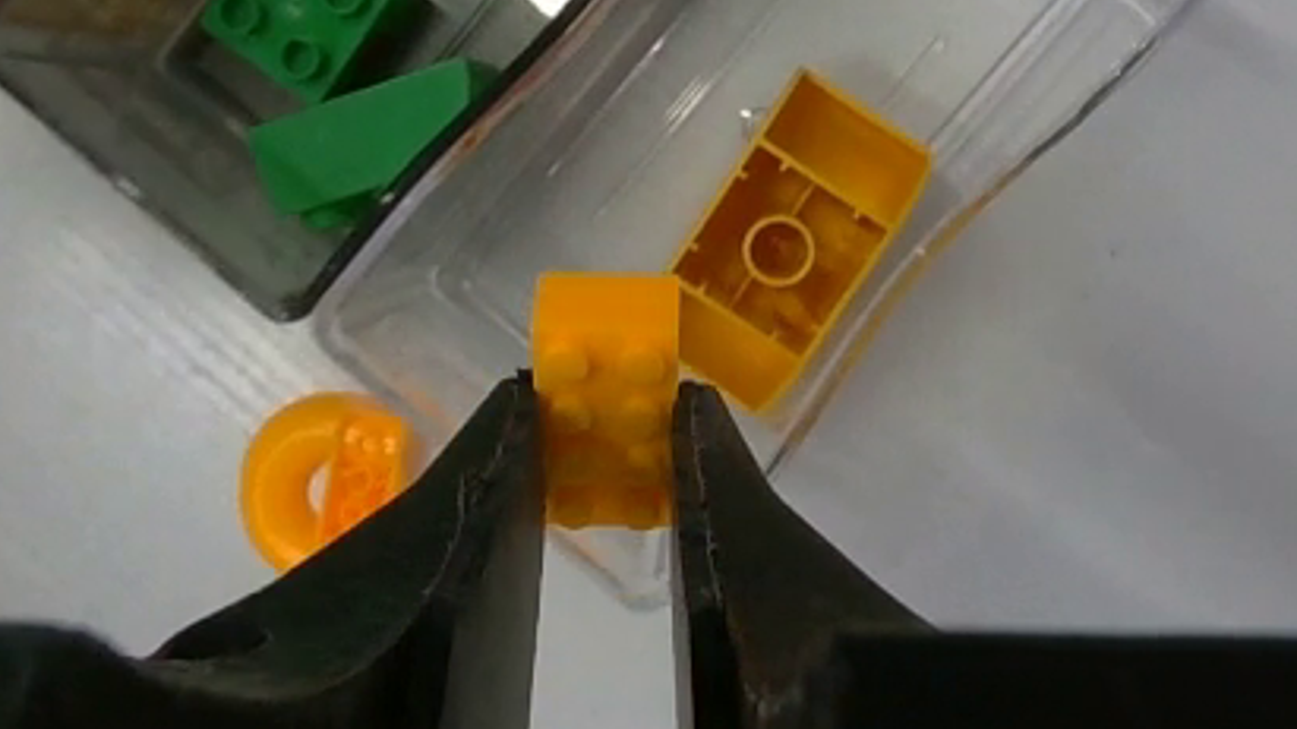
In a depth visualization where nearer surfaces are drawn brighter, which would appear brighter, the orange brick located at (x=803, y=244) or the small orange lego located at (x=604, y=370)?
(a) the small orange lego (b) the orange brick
a
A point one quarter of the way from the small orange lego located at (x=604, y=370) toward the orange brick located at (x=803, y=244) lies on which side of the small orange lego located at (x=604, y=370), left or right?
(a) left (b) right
b
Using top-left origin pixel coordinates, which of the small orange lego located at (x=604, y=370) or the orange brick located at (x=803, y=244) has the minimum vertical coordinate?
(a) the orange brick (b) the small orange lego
a
